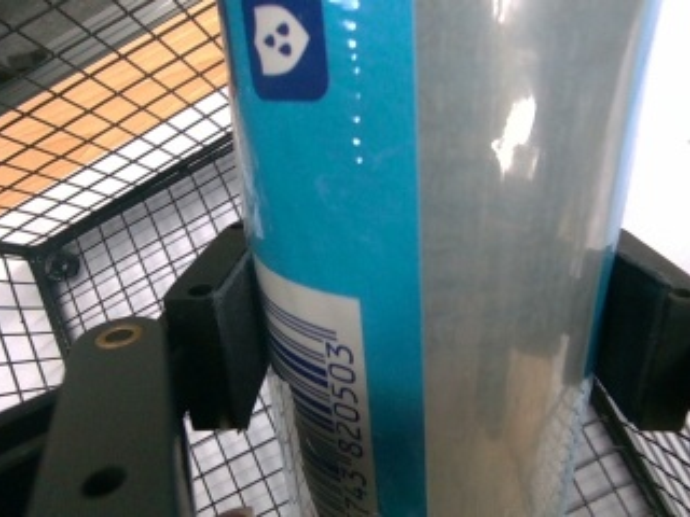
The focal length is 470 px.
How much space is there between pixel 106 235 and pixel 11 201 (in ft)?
0.166

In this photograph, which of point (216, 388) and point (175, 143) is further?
point (175, 143)

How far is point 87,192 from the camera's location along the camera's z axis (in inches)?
9.40

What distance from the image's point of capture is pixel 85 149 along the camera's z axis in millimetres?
248

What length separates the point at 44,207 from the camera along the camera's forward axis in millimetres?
241

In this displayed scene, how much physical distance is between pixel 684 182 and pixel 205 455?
240mm

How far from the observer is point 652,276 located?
73 mm

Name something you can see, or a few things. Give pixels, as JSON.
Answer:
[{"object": "tube", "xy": [419, 248]}]

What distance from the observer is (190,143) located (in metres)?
0.233

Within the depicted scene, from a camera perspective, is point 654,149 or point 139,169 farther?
point 139,169

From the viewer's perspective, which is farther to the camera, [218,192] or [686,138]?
[218,192]

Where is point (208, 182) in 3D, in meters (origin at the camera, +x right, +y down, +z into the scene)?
(-0.065, -0.037, 0.234)

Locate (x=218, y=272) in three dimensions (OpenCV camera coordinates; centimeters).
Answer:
(-2.1, 0.2, 8.2)

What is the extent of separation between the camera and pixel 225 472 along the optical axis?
0.216m

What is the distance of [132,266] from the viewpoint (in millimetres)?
239

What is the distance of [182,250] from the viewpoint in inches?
9.25

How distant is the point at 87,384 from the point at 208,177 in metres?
0.181

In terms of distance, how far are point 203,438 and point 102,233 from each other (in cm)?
11.2
